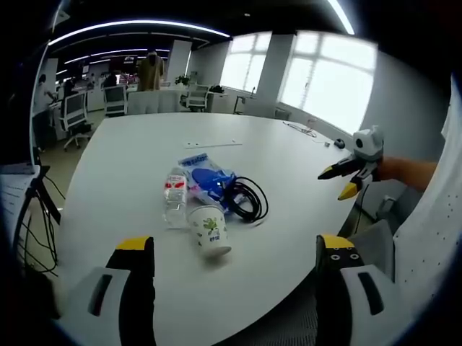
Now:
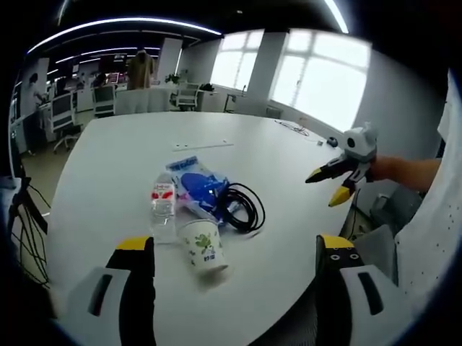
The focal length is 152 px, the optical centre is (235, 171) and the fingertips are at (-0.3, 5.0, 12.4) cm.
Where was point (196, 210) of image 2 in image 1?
[205, 200]
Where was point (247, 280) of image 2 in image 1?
[249, 263]
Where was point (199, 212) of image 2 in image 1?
[208, 201]
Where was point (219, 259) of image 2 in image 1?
[223, 241]
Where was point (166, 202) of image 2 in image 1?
[178, 190]
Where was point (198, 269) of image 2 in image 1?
[204, 249]
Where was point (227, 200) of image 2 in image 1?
[234, 192]
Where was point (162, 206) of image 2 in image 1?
[175, 194]
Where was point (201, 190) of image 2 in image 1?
[210, 183]
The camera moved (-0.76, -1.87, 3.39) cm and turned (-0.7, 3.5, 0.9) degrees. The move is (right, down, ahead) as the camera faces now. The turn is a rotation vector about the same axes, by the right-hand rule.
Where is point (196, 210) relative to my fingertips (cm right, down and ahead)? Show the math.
Match in image 1: (205, 200)
Lens distortion: too large to triangulate
Depth ≈ 28.4 cm
Right of the camera ≈ -7.5 cm
Down from the camera ≈ 7.7 cm
From the fingertips = (right, down, depth) - fingertips = (-7.5, 7.7, 28.4) - (-0.3, 5.0, 12.4) = (-7.2, 2.7, 16.0) cm
Would the fingertips close on that exact spot? no
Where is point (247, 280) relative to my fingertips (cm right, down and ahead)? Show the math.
Match in image 1: (249, 263)
Lens distortion: too large to triangulate
Depth ≈ 21.8 cm
Right of the camera ≈ 2.2 cm
Down from the camera ≈ 19.1 cm
From the fingertips = (right, down, depth) - fingertips = (2.2, 19.1, 21.8) - (-0.3, 5.0, 12.4) = (2.5, 14.1, 9.4) cm
Would the fingertips close on that exact spot? no
